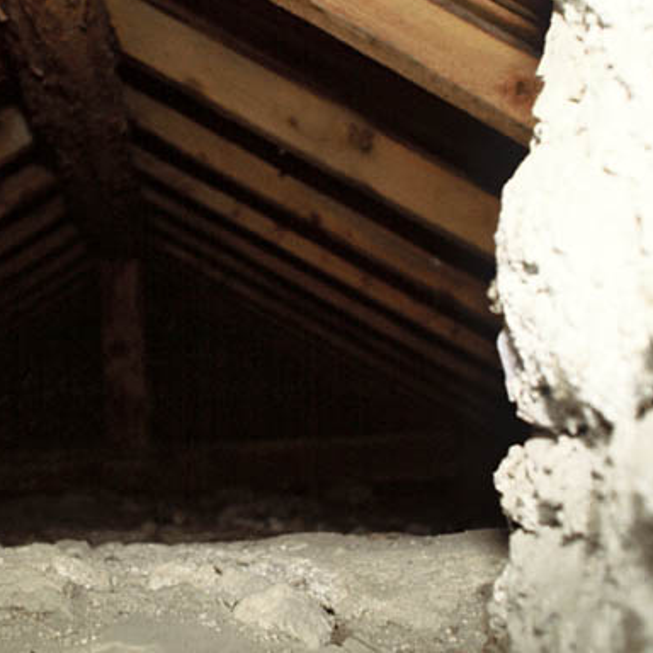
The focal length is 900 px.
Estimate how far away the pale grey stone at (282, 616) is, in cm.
120.3
